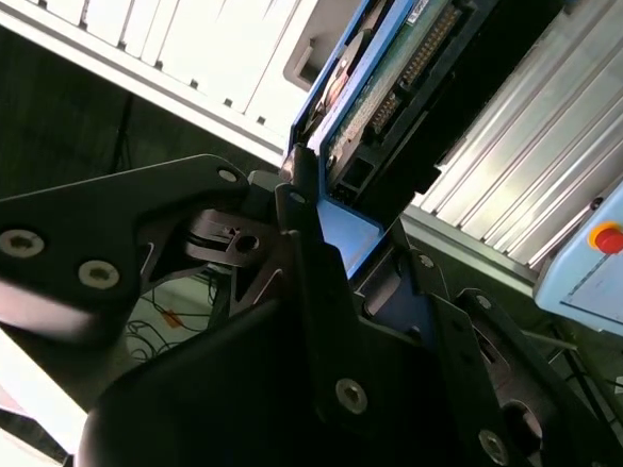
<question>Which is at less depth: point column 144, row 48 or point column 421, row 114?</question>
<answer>point column 421, row 114</answer>
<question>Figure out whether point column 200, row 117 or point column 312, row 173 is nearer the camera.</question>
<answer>point column 312, row 173</answer>
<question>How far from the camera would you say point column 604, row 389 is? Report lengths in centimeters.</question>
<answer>148.3cm</answer>
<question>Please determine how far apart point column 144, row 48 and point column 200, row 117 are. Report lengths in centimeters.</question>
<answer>8.7cm</answer>
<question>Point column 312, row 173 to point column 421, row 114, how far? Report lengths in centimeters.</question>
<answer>3.9cm</answer>
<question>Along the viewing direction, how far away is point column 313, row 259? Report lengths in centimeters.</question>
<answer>9.2cm</answer>
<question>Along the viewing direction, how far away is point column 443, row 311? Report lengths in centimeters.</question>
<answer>10.0cm</answer>
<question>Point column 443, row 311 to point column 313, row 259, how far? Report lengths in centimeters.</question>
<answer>3.4cm</answer>
